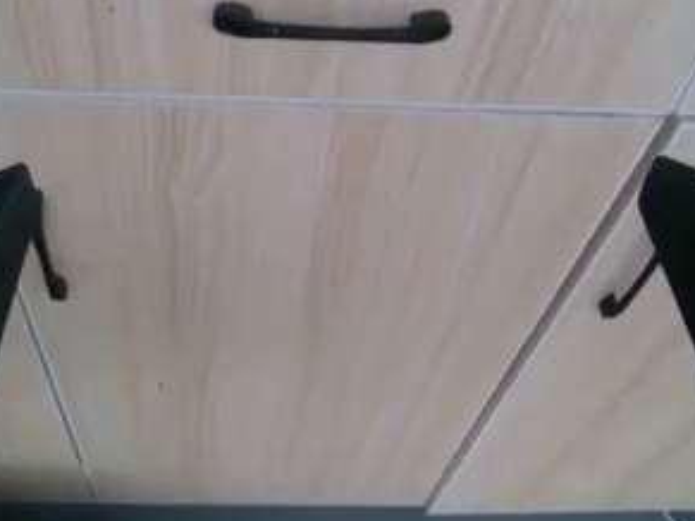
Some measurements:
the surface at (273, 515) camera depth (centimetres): 110
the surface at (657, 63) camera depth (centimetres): 47
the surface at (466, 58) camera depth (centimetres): 45
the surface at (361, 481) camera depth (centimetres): 107
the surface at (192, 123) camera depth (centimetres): 47
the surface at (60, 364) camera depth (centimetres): 74
